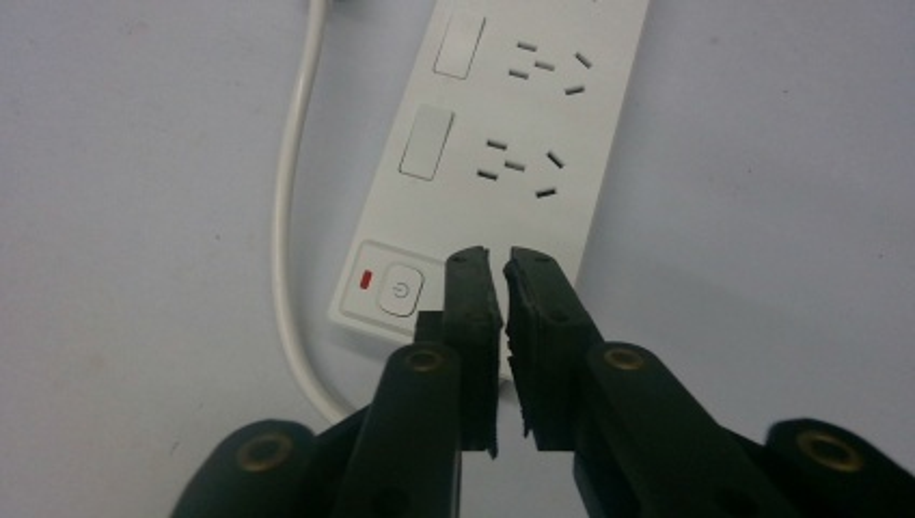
To get the power button to the power strip, which way does it have to go in the frame: down or up?
A. up
B. down
A
Is the power button too wide for gripper fingers that max out at 0.03 m?
A. Yes
B. No
B
